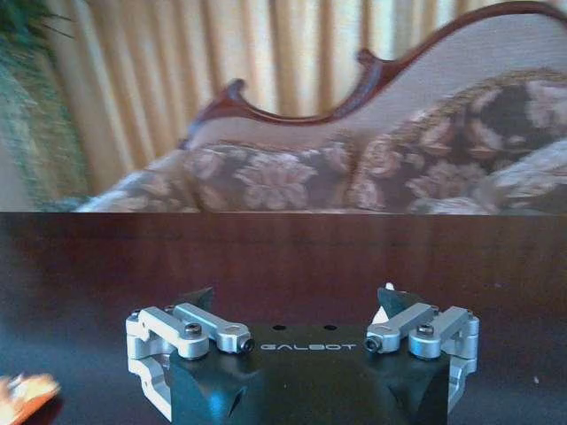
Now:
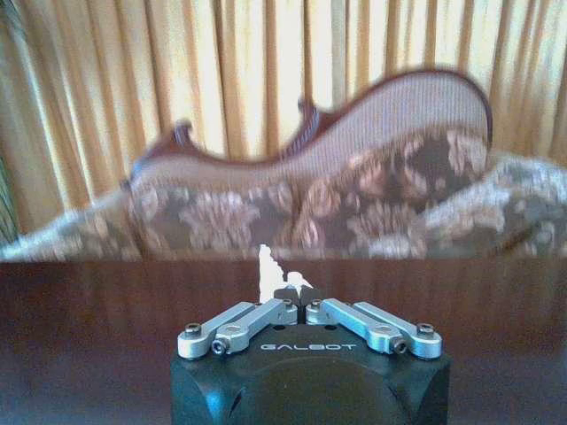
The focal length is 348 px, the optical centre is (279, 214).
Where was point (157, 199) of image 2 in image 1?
[212, 159]
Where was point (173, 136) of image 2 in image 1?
[226, 95]
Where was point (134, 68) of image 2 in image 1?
[187, 26]
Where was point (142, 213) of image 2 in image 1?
[199, 173]
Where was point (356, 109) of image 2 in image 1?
[421, 57]
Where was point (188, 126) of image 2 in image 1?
[241, 84]
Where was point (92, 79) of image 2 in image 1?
[148, 39]
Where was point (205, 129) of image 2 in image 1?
[258, 87]
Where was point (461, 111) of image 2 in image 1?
[548, 54]
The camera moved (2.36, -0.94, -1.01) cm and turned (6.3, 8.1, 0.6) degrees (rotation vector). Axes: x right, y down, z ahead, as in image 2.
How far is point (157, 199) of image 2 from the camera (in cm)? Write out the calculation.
In image 1: (212, 159)
Lens distortion: small
Corrected for the turn = (212, 159) rotated by (-6.3, -8.1, -0.6) degrees = (160, 197)
Parallax in x = 160 - 157 = 3 px, too small to triangulate
Depth: about 139.9 cm
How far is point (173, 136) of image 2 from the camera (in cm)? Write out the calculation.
In image 1: (226, 95)
Lens distortion: small
Corrected for the turn = (226, 95) rotated by (-6.3, -8.1, -0.6) degrees = (176, 134)
Parallax in x = 176 - 173 = 3 px, too small to triangulate
Depth: about 160.1 cm
